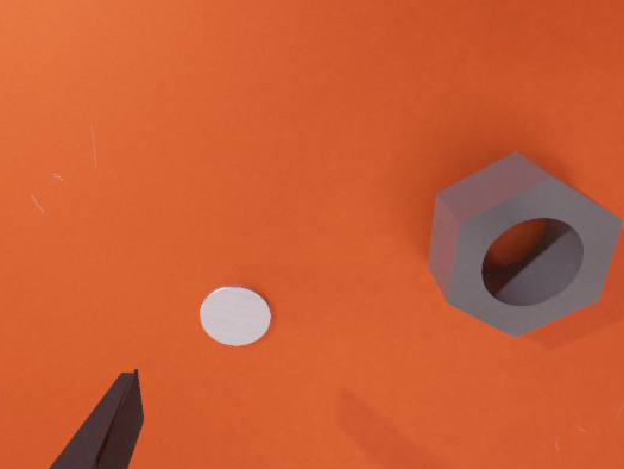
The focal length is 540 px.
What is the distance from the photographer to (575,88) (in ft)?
0.45

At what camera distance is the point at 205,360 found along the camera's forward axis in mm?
166

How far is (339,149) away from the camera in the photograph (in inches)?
5.53

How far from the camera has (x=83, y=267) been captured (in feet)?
0.49

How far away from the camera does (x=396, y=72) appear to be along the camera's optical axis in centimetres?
13.3

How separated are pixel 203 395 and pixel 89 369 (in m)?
0.04

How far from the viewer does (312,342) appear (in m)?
0.17

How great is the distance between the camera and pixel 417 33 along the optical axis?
0.427 ft

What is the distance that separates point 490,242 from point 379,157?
0.04 metres

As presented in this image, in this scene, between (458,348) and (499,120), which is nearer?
(499,120)

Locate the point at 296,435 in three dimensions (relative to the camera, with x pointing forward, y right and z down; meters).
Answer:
(0.182, -0.005, 0.069)

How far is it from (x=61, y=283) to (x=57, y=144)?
0.04m

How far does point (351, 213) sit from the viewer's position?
0.15m

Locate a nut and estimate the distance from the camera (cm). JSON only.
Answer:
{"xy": [540, 274], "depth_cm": 14.8}

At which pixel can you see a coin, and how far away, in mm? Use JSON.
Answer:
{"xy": [235, 314], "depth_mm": 157}

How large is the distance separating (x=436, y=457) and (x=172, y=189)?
13.1 centimetres

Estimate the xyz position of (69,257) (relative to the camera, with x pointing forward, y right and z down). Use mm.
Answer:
(148, -68, 7)
